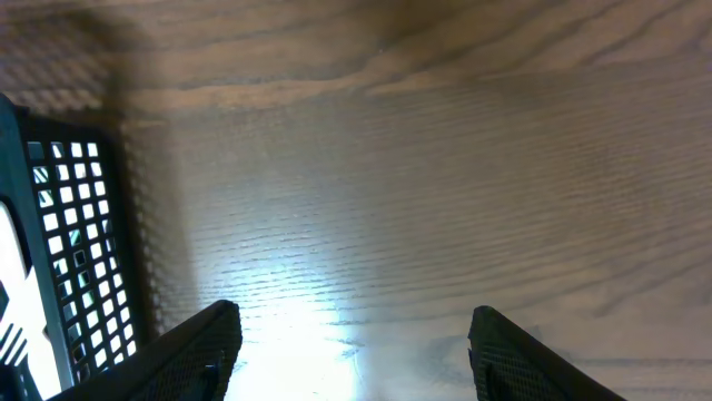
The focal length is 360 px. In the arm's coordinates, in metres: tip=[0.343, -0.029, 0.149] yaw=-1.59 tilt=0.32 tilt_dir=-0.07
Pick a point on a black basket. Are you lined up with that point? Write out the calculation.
Black basket: pixel (60, 191)
Spot straight below the gripper: (350, 223)
Gap right in the image ≈ -0.157 m
Gap up in the image ≈ 0.027 m
Image right, in the arm's axes = (cos(yaw), sin(yaw)) = (cos(-1.59), sin(-1.59)) = (-0.019, -1.000)
Image up, in the arm's axes = (-sin(yaw), cos(yaw)) = (1.000, -0.019)
Move = gap right · image right + gap up · image up = -0.157 · (-0.019, -1.000) + 0.027 · (1.000, -0.019) = (0.030, 0.156) m
New position = tip + move = (0.343, -0.029) + (0.030, 0.156) = (0.373, 0.127) m
Distance to move = √(0.030² + 0.156²) = 0.159 m
Lined up (within 0.02 m)? 0.159 ≥ 0.02, so no
